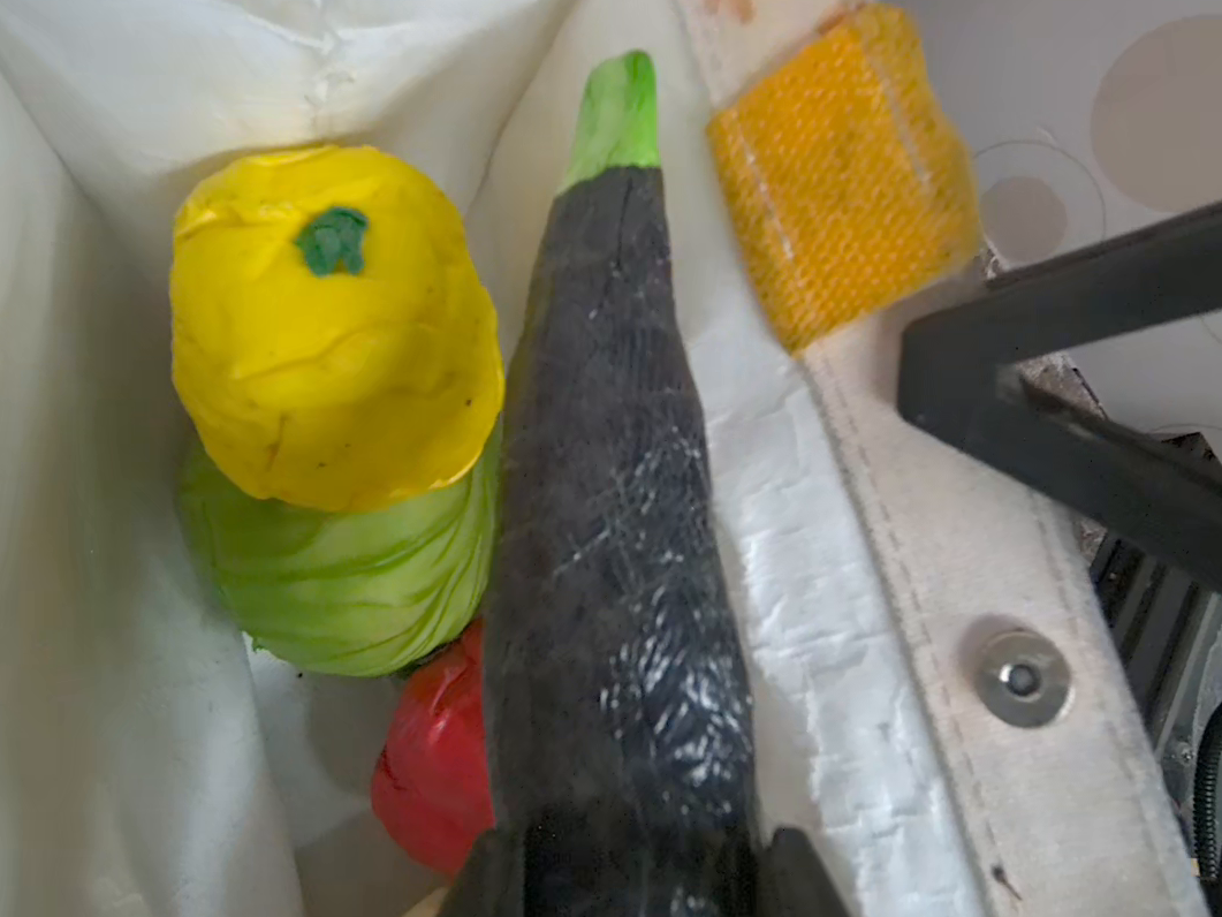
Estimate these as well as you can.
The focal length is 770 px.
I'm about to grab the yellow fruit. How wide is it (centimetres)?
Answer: 5.6
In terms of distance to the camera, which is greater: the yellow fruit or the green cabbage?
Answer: green cabbage
